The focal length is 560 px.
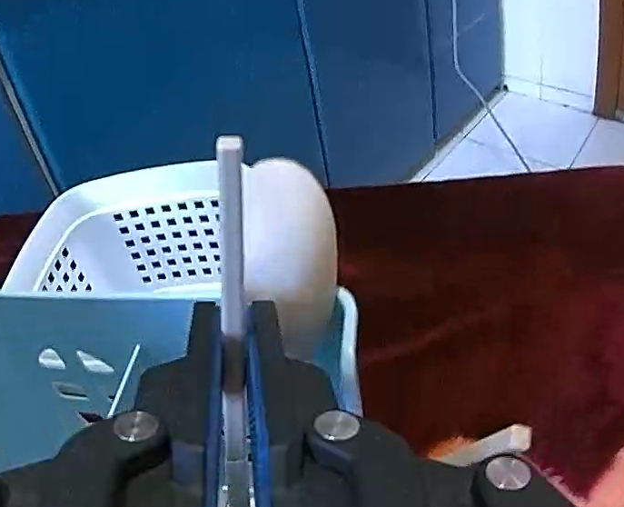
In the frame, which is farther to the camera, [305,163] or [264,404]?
[305,163]

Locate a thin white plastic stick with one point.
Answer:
[232, 235]

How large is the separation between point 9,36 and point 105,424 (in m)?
0.596

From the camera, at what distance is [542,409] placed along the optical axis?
9.72 inches

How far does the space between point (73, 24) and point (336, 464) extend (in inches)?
25.17

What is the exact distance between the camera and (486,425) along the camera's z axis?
24.8 cm

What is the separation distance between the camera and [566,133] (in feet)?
4.422

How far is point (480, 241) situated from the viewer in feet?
1.108

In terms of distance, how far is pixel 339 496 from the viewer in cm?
7.7

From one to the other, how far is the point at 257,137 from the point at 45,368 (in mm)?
731

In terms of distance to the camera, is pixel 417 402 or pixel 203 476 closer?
pixel 203 476

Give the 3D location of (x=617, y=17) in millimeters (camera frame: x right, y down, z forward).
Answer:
(790, -547, 1156)

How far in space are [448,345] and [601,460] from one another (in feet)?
0.340

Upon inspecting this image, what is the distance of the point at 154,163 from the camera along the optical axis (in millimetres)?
746

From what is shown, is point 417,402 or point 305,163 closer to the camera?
point 417,402

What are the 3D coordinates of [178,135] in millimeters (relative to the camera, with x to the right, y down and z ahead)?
(-187, -165, 757)

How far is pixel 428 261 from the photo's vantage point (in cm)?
33.4

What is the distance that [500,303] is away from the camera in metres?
0.300

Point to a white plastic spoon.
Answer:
[289, 235]
